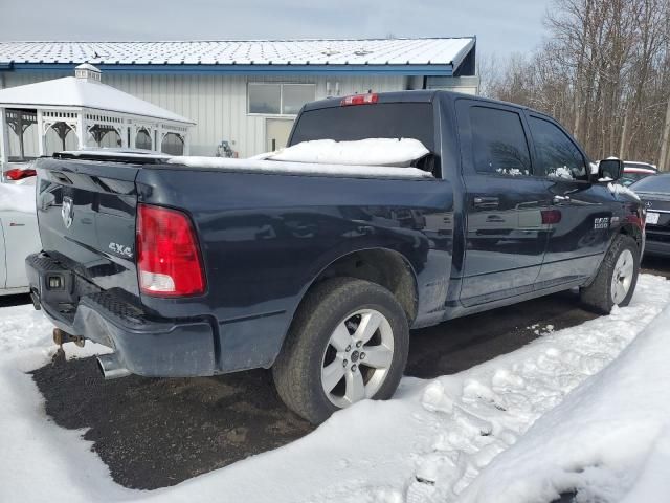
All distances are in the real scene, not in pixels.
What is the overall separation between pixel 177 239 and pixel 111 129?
13.3m

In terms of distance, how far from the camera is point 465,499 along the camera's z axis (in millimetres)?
1562

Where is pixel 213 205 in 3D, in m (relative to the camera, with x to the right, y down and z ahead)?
(-0.50, -0.19, 2.22)

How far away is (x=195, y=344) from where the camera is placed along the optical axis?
225 cm

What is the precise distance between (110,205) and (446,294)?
6.58 ft

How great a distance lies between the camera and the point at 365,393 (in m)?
2.97

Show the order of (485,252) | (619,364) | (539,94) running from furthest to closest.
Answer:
1. (539,94)
2. (485,252)
3. (619,364)

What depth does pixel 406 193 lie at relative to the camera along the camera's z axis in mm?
2998

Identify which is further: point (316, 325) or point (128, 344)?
point (316, 325)

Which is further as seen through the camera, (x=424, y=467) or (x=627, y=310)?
(x=627, y=310)

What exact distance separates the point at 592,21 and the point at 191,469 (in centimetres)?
3157

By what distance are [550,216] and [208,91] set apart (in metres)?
13.7

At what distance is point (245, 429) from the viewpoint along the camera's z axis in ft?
9.34

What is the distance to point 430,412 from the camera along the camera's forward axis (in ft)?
9.73

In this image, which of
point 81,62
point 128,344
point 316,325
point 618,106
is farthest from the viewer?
point 618,106

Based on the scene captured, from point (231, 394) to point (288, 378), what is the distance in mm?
742

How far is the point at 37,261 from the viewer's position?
3084 mm

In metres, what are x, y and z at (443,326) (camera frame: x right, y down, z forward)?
(0.97, 0.67, 4.87)

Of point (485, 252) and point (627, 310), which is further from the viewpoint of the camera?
point (627, 310)

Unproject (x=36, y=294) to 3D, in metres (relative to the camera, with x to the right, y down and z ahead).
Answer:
(-1.68, 0.24, 3.05)

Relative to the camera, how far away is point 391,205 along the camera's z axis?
2908 mm

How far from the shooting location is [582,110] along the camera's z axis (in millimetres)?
31062

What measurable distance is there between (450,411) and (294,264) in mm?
1276
